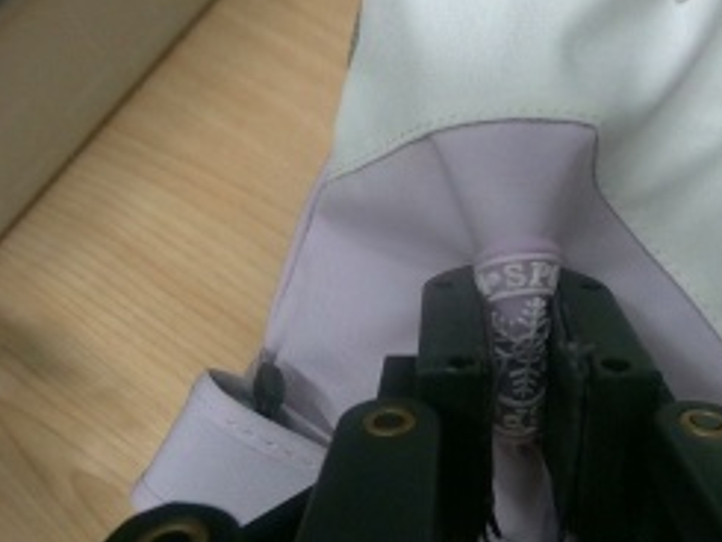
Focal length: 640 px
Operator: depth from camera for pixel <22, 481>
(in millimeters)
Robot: 252
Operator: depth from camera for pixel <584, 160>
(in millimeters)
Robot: 100
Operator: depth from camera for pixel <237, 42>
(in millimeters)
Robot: 327
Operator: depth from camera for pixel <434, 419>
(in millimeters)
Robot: 71
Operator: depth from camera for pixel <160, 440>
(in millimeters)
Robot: 248
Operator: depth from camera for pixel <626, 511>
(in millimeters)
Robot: 75
